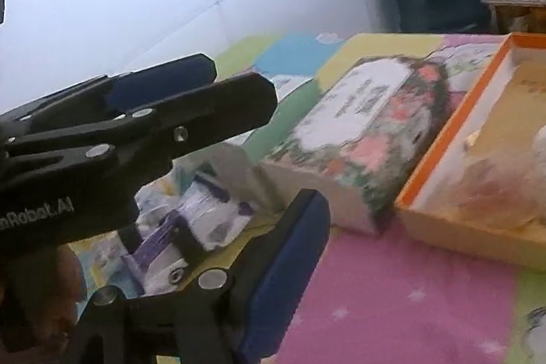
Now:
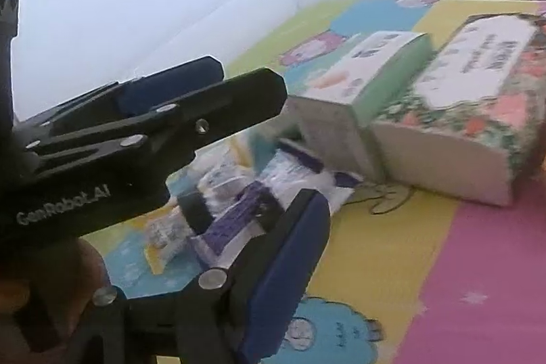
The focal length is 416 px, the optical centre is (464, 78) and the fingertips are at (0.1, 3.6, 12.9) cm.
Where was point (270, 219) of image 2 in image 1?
[182, 242]
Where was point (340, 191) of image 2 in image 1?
[241, 218]
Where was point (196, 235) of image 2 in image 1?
[129, 255]
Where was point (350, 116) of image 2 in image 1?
[243, 155]
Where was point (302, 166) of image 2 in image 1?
[211, 196]
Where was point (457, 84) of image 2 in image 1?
[328, 128]
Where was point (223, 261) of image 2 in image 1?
[148, 276]
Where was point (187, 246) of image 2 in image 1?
[122, 264]
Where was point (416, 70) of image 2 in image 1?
[300, 114]
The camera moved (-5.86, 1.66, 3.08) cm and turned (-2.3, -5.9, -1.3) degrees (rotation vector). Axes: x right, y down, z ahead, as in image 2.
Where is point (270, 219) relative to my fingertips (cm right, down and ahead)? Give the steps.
In image 1: (182, 242)
Lens distortion: too large to triangulate
Depth by eye ~ 21.0 cm
Right of the camera ~ -11.1 cm
Down from the camera ~ 8.1 cm
From the fingertips = (right, down, depth) - fingertips = (-11.1, 8.1, 21.0) - (0.1, 3.6, 12.9) = (-11.2, 4.5, 8.1) cm
Between the fingers? no
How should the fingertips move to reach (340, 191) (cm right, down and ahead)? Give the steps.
In image 1: (241, 218)
Lens distortion: too large to triangulate
Depth by eye ~ 24.6 cm
Right of the camera ~ -7.8 cm
Down from the camera ~ 7.1 cm
From the fingertips = (right, down, depth) - fingertips = (-7.8, 7.1, 24.6) - (0.1, 3.6, 12.9) = (-7.9, 3.5, 11.7) cm
Between the fingers? no
